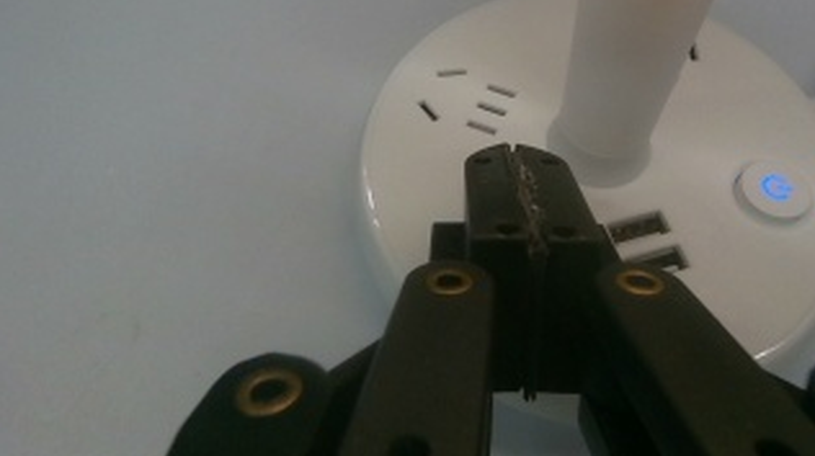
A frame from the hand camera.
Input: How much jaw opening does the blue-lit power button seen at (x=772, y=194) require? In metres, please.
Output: 0.016 m.
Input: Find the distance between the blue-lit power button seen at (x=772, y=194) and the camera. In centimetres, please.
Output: 12.4 cm.
